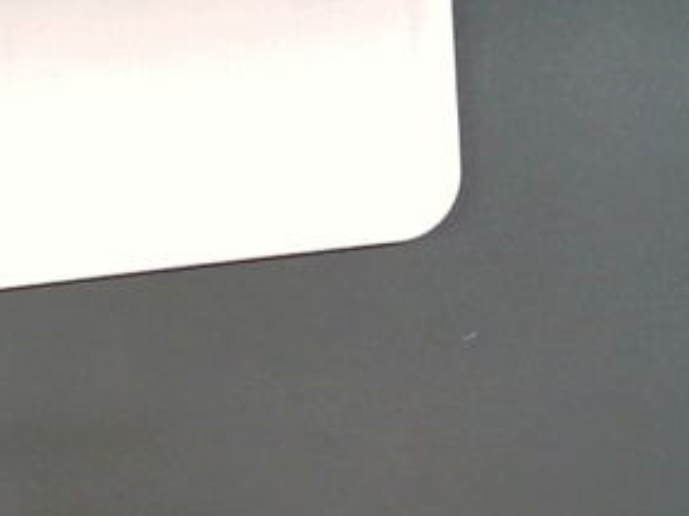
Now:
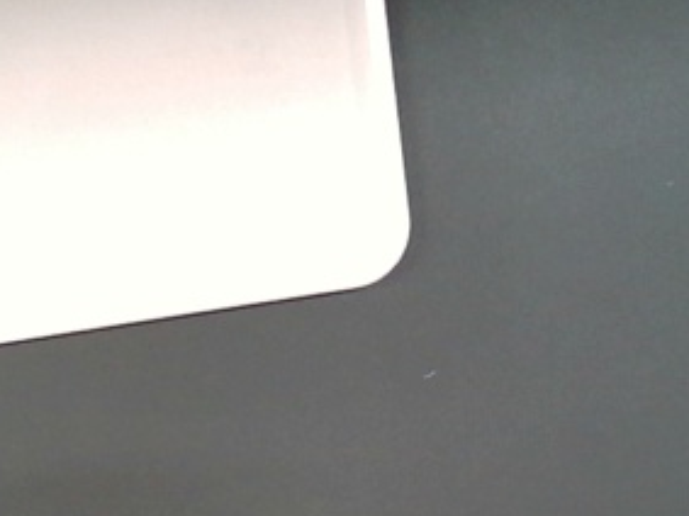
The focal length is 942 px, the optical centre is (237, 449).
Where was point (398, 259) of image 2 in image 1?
[445, 212]
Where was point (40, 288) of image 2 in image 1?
[66, 228]
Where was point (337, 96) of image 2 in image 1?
[390, 34]
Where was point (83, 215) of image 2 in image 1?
[115, 152]
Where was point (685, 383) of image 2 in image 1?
out of view
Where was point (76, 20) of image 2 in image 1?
out of view
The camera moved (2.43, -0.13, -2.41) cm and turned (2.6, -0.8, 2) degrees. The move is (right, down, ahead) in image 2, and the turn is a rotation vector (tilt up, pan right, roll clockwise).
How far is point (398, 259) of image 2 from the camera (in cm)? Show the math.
In image 1: (445, 212)
Lens distortion: small
Without the rotation = (445, 212) rotated by (-2.6, 0.8, -2) degrees = (449, 249)
Shift in x = 449 - 398 = 51 px
Pixels from centre = 449 - 237 = 212 px
Depth = (focal length × move right - pixels from centre × move ahead) / shift = (942 × 2.43 - 212 × (-2.41)) / 51 = (2289.06 - (-510.92)) / 51 = 2799.98 / 51 = 54.9 cm
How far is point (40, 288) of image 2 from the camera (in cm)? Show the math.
In image 1: (66, 228)
Lens distortion: small
Without the rotation = (66, 228) rotated by (-2.6, 0.8, -2) degrees = (74, 279)
Shift in x = 74 - 40 = 34 px
Pixels from centre = 74 - 237 = -163 px
Depth = (focal length × move right - pixels from centre × move ahead) / shift = (942 × 2.43 - (-163) × (-2.41)) / 34 = (2289.06 - 392.83) / 34 = 1896.23 / 34 = 55.8 cm
